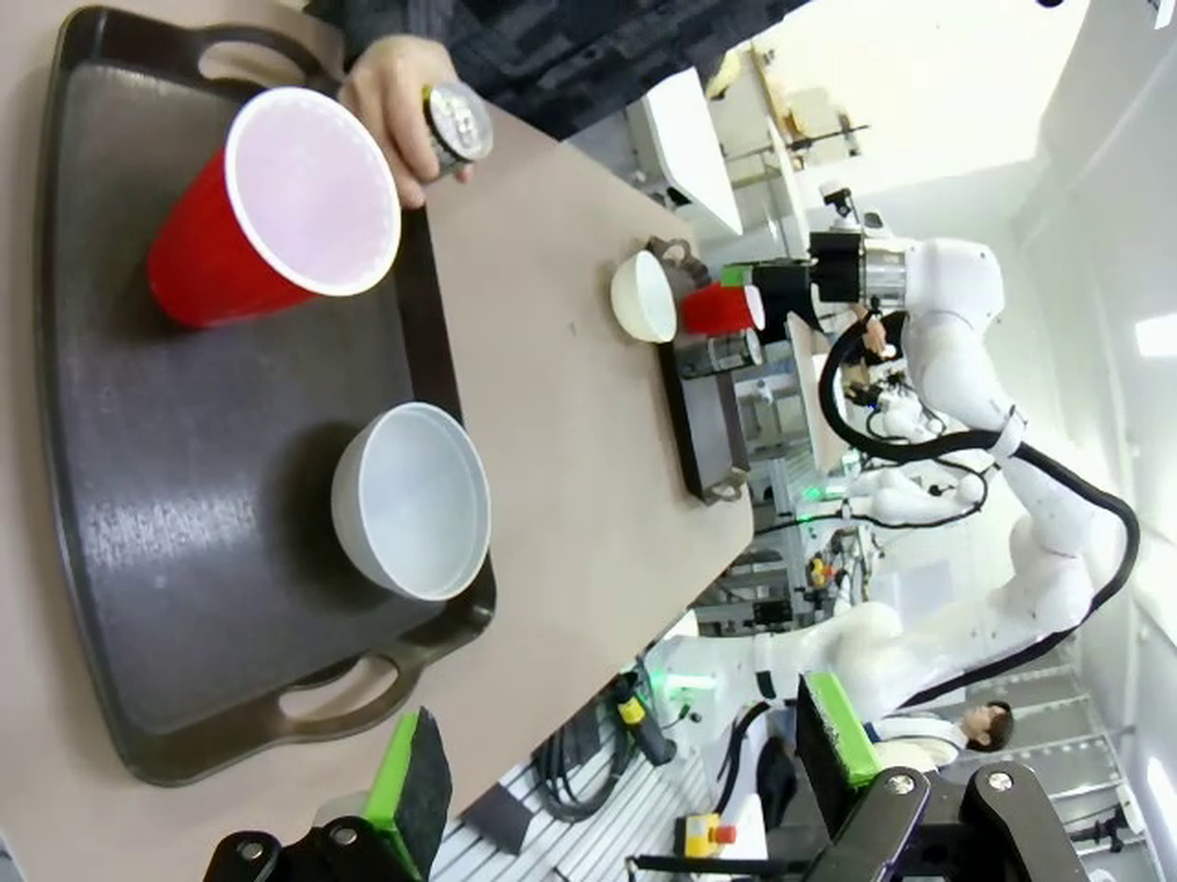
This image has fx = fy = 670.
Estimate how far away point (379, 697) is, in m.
0.36
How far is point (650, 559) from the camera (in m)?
0.81
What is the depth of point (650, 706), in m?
1.02
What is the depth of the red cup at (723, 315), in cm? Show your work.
Actual span ≈ 7.5 cm
Edges: (723, 285), (723, 335)
Span in pixels = 335 - 285 = 50 px
Depth = focal length · actual span / span in pixels = 670 · 7.5 / 50 = 100.5 cm
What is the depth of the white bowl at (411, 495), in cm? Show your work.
Actual span ≈ 11.7 cm
Edges: (411, 403), (411, 598)
Span in pixels = 598 - 403 = 195 px
Depth = focal length · actual span / span in pixels = 670 · 11.7 / 195 = 40.2 cm
